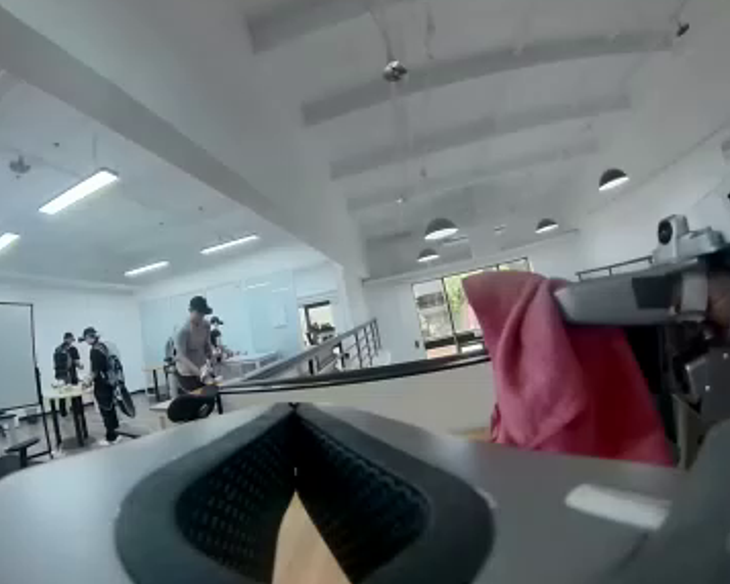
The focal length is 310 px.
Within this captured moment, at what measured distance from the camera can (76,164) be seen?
2.648 meters

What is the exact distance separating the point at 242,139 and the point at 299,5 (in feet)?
4.702

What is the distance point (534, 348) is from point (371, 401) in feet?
3.593

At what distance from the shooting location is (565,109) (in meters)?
4.255

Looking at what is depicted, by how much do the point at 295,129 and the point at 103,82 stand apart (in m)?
2.869

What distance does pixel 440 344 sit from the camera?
21.120 ft

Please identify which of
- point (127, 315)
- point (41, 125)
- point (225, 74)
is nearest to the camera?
point (225, 74)

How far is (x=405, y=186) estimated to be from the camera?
5883mm

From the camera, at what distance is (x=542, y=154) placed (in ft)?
17.994

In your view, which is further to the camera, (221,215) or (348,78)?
(221,215)

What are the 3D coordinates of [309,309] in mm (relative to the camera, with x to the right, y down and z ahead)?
(-1085, 357, 6063)

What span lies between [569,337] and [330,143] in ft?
14.949

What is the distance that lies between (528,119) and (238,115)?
183.22 inches

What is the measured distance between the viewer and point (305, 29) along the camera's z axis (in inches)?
79.49

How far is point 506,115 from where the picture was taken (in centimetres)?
431.1

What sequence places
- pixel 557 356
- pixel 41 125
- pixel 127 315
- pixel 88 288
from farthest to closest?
pixel 127 315
pixel 88 288
pixel 41 125
pixel 557 356

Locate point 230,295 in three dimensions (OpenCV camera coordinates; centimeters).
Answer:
(-279.7, 10.0, 602.0)

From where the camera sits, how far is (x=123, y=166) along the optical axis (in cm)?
307.0

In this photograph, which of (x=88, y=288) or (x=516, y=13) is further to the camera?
(x=88, y=288)

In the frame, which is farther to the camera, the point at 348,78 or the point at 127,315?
the point at 127,315

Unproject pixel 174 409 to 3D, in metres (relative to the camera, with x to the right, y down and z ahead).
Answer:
(-0.787, 0.529, 1.127)

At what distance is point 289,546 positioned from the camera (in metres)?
0.598

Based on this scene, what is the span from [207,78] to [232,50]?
646mm
